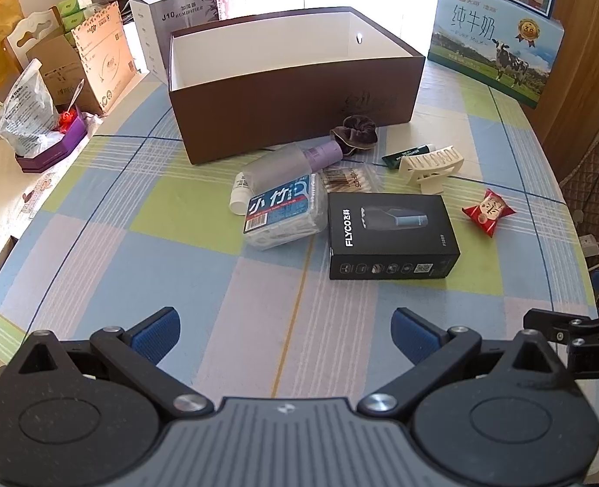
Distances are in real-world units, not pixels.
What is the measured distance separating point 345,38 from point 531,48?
0.391 metres

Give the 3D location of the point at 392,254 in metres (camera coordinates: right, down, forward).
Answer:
(0.084, 0.010, 0.284)

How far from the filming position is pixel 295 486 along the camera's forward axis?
4.1 cm

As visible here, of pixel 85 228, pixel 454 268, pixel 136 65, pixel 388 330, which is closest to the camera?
pixel 388 330

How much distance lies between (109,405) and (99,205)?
407mm

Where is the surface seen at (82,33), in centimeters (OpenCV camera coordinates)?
(-79.2, -76.7, 79.7)

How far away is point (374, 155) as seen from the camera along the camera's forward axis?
16.66 inches

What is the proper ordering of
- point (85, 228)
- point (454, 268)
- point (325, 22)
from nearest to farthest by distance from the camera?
point (454, 268)
point (85, 228)
point (325, 22)

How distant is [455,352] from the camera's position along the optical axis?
3.16 inches

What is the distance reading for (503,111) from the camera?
1.646 ft

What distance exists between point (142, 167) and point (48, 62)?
989 mm

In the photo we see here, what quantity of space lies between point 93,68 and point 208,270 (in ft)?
3.793

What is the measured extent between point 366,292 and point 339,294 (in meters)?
0.027

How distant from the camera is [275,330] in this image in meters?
0.289

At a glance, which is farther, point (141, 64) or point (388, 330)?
point (141, 64)

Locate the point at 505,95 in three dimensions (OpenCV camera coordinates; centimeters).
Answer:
(44.8, -31.1, 53.8)

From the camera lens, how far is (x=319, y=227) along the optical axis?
1.014 ft

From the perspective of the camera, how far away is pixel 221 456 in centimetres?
4.6

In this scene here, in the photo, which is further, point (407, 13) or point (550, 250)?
point (407, 13)

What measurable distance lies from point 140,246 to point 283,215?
17.6 cm

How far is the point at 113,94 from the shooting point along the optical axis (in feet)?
3.634

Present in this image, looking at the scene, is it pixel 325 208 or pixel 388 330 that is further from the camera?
pixel 325 208

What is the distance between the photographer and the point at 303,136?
1.416 feet
